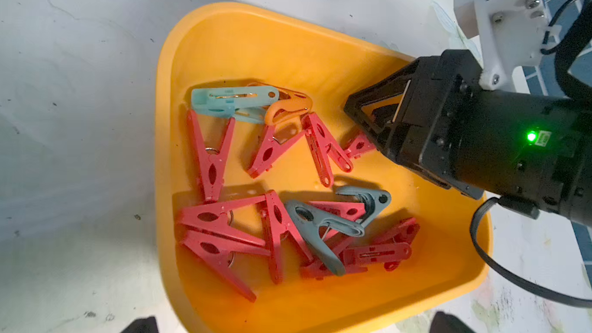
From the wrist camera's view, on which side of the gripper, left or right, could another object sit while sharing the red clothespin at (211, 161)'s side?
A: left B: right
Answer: A
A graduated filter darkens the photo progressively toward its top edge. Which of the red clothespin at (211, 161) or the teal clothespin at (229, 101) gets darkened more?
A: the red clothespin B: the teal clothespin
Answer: B
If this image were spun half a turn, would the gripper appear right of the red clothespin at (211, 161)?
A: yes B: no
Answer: B
